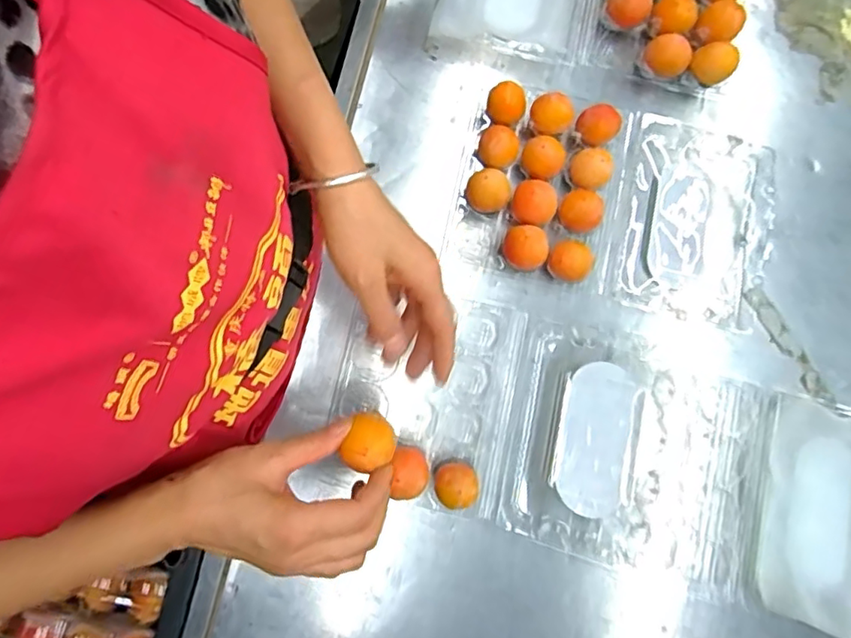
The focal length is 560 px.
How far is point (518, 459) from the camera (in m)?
0.502
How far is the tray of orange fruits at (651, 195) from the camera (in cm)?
56.0
